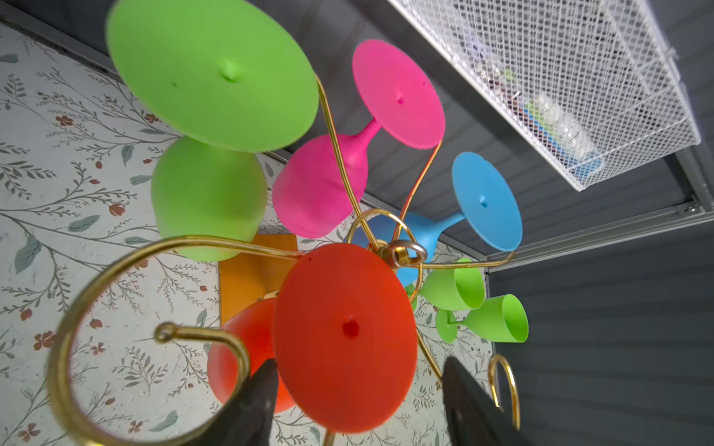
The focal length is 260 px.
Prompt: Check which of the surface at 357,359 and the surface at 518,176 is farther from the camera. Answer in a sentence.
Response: When the surface at 357,359 and the surface at 518,176 are compared by camera distance, the farther is the surface at 518,176.

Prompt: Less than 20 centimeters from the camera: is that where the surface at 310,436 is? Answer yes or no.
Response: no

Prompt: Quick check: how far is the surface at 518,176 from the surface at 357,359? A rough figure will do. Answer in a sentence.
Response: The distance of the surface at 518,176 from the surface at 357,359 is about 54 centimeters.

